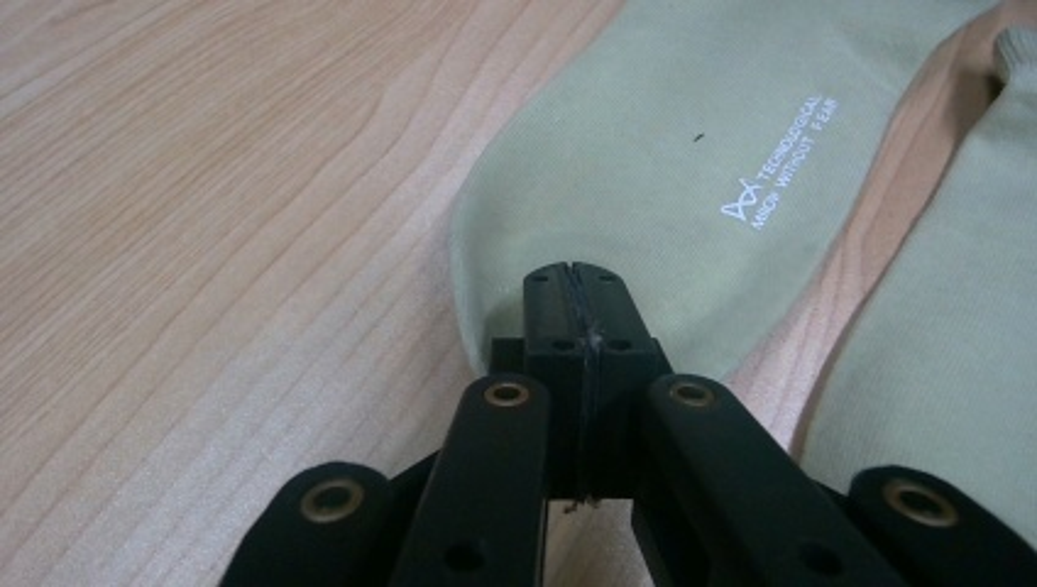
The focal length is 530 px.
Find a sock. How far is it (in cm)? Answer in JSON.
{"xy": [676, 169], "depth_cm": 11.4}
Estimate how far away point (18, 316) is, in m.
0.117
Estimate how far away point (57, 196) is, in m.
0.129
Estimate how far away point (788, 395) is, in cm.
10.8
